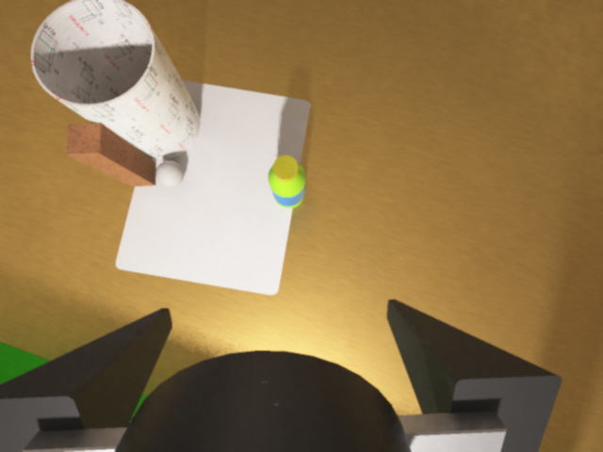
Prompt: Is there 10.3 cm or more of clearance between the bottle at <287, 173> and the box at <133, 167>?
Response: yes

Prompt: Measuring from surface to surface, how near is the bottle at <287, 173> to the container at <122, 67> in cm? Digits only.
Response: 14.7

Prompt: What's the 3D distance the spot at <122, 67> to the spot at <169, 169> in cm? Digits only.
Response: 15.8

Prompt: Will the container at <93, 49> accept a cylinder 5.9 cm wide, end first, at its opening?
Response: yes

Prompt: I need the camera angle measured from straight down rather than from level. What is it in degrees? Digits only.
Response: 8

